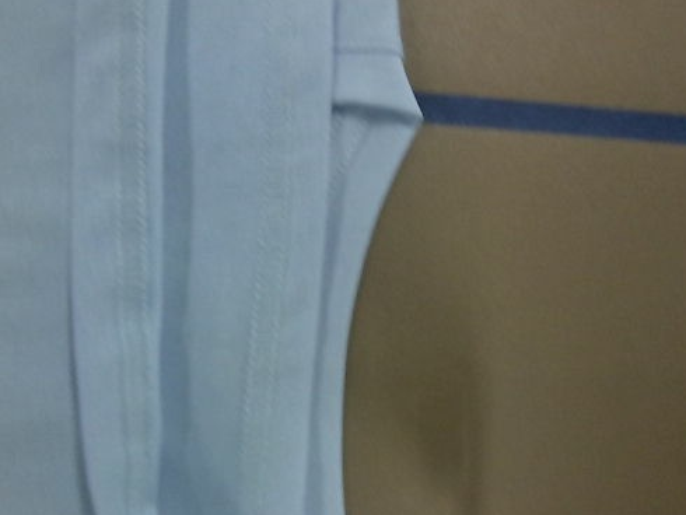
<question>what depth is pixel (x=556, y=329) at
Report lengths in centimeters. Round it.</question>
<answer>20 cm</answer>
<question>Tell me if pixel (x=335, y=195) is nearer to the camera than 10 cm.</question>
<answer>No</answer>
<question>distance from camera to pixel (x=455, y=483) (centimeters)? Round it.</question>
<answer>20 cm</answer>
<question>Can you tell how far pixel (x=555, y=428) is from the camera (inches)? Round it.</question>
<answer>8 in</answer>
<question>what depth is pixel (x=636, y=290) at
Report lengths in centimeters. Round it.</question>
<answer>21 cm</answer>
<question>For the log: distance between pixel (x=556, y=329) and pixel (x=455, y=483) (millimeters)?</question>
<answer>58 mm</answer>
